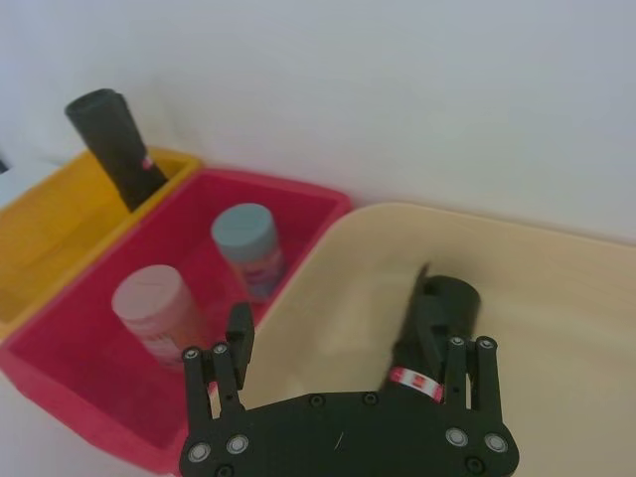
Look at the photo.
### Width across the garbage bag at x=114, y=139, please. Reply in plain English.
In reality, the garbage bag at x=114, y=139 is 45 mm wide.

